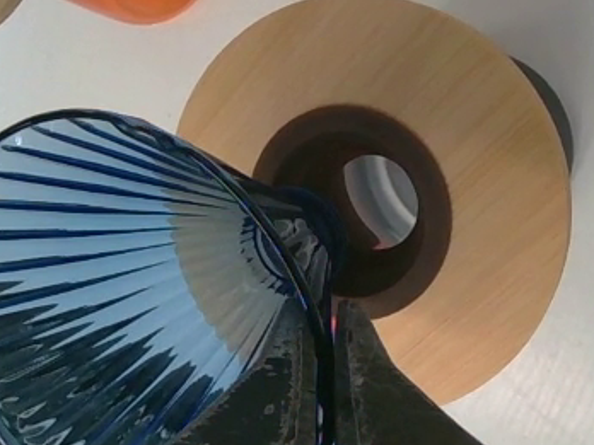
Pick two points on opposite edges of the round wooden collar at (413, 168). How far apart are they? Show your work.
True size ≈ 10.9 cm
Endpoints: (270, 16), (546, 309)
Size in the image = sqrt((546 - 270)^2 + (309 - 16)^2) = 403 px
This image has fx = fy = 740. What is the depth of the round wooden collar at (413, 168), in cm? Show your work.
Depth = focal length * true size / size in the image = 740 * 10.9 / 403 = 20.0 cm
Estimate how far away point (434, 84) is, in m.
0.190
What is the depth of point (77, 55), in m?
0.411
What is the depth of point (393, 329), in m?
0.208
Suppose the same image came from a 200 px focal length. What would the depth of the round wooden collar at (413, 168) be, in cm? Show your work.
Depth = focal length * true size / size in the image = 200 * 10.9 / 403 = 5.4 cm
